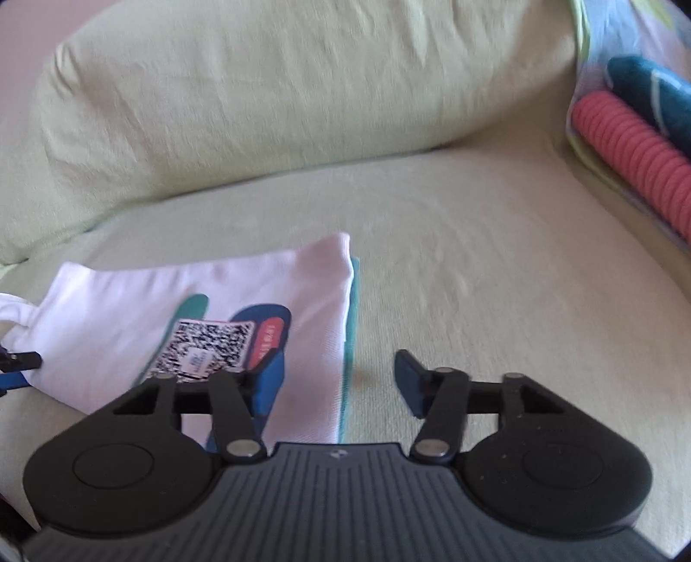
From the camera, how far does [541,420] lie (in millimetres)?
59

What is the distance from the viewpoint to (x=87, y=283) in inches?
11.40

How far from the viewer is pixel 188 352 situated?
0.201 meters

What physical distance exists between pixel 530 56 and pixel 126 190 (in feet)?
2.508

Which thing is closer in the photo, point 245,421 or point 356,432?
point 245,421

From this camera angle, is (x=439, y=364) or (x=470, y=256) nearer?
(x=439, y=364)

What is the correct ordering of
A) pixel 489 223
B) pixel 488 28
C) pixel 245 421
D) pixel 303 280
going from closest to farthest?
pixel 245 421, pixel 303 280, pixel 489 223, pixel 488 28

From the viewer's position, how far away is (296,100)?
418mm

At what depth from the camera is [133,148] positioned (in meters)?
0.479

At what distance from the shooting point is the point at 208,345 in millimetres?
204

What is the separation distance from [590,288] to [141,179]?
27.06 inches

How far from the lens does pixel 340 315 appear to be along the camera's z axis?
186 millimetres

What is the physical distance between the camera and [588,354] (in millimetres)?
151

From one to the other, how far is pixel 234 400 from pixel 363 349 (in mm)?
126

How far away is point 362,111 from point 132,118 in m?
0.403

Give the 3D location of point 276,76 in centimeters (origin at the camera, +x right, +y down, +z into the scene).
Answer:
(-8.8, -29.7, 39.8)

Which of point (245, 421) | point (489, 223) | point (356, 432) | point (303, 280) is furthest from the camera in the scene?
point (489, 223)

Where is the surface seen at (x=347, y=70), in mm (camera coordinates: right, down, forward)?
(14, -296, 389)

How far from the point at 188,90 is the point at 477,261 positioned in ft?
1.576

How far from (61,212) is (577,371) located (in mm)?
922

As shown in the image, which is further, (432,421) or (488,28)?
(488,28)

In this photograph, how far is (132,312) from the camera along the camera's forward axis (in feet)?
0.823

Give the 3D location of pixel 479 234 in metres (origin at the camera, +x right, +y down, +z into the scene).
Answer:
(0.122, -0.040, 0.259)
